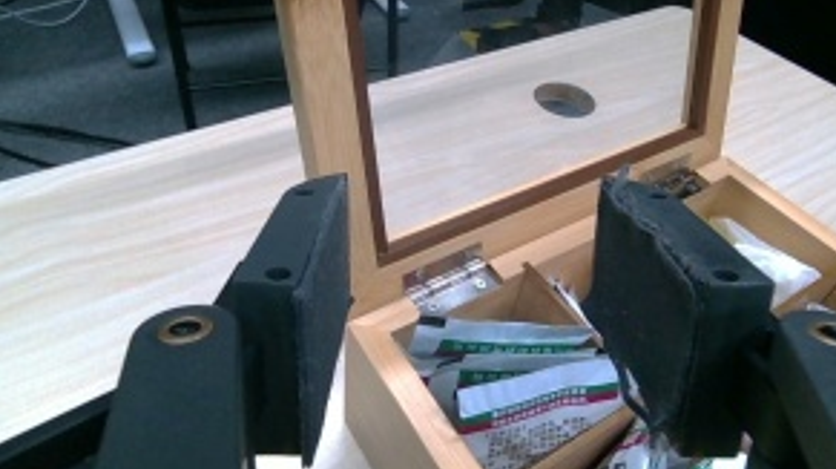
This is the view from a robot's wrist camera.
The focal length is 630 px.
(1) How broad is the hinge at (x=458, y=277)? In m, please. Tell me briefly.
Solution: 0.019 m or so.
